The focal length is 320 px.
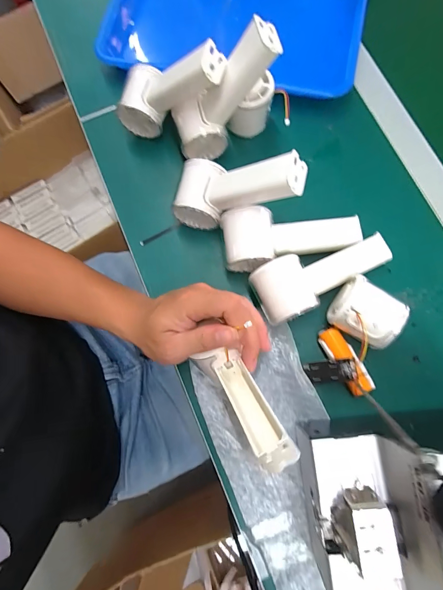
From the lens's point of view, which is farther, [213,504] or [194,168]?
[213,504]

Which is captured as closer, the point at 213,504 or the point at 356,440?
the point at 356,440

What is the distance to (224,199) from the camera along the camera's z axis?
33.2 centimetres

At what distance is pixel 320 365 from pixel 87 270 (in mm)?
270

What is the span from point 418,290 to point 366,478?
0.22 m

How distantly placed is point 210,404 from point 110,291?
161 mm

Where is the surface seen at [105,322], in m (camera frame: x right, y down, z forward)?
(-0.118, 0.028, 0.331)

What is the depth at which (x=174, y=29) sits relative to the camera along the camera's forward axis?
0.66 metres

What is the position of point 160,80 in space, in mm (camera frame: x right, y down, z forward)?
(-68, -238, 360)

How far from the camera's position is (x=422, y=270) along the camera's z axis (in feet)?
1.22

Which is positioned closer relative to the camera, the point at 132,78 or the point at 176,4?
the point at 132,78

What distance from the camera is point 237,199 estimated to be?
32.4cm

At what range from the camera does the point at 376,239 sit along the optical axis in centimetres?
35.2

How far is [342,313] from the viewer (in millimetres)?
318

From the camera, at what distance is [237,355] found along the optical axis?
0.30 meters

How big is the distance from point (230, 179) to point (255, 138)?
12.0 cm

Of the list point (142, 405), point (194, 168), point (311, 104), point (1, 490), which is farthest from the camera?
point (142, 405)

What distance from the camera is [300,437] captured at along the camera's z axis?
1.101 ft

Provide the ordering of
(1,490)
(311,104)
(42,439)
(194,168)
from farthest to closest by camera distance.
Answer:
(311,104) → (194,168) → (42,439) → (1,490)

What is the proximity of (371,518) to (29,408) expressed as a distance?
30.2cm

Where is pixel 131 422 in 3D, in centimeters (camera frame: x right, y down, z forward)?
(-13.2, 18.7, 47.4)

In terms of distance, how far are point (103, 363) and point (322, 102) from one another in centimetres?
45.3

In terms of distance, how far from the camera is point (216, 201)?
33.8cm
